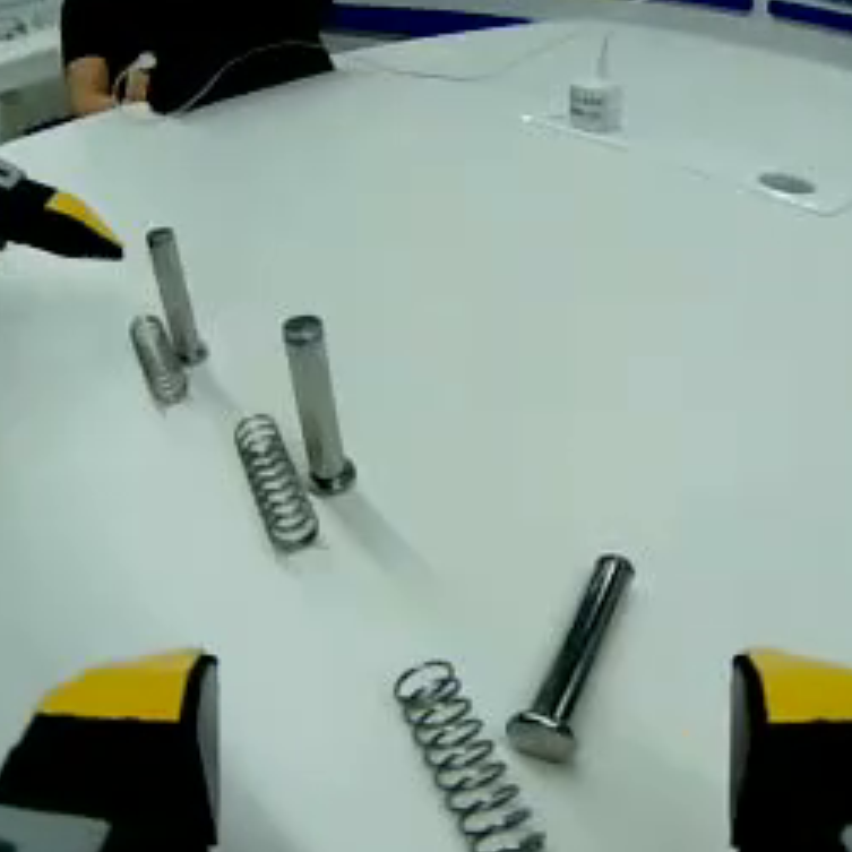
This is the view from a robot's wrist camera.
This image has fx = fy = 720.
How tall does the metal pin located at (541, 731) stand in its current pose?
I'd say 0.6 inches.
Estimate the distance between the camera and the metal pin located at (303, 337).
About 7.5 inches.
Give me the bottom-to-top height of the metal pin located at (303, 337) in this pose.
It's 2.2 inches tall.
